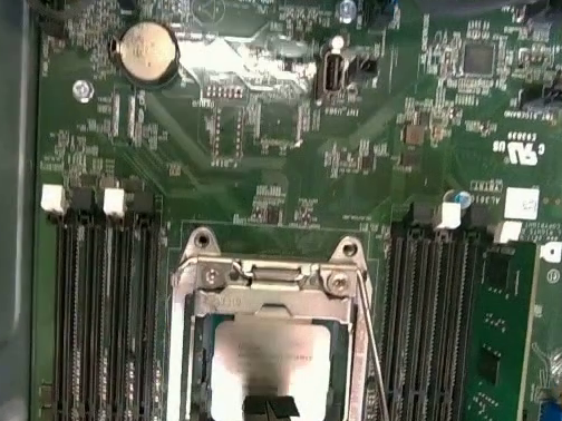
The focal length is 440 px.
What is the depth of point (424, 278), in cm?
16.9
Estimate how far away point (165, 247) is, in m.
0.168
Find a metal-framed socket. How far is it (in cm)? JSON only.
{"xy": [185, 351], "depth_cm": 17.0}
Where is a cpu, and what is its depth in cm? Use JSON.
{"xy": [270, 351], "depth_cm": 16.5}
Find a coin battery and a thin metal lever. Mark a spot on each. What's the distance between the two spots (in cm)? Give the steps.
Coin battery: at (144, 51), depth ≈ 15.7 cm
Thin metal lever: at (376, 362), depth ≈ 17.2 cm
Offset in the image plane ≈ 14.4 cm
Depth offset = 17.2 - 15.7 = 1.5 cm
Total distance = sqrt(offset in the image plane^2 + depth offset^2) = sqrt(14.4^2 + 1.5^2) = 14.5 cm
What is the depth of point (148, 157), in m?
0.166
